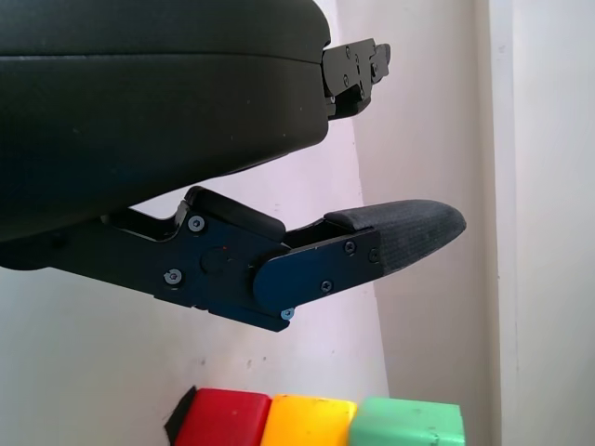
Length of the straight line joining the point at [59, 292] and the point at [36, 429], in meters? Approx. 0.05 m.
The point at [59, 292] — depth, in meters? Approx. 0.14 m.
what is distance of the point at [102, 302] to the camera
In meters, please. Approx. 0.16 m.
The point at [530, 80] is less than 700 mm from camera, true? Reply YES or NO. YES.
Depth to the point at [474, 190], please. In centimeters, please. Approx. 55 cm.
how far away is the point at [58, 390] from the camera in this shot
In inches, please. Approx. 6 in.
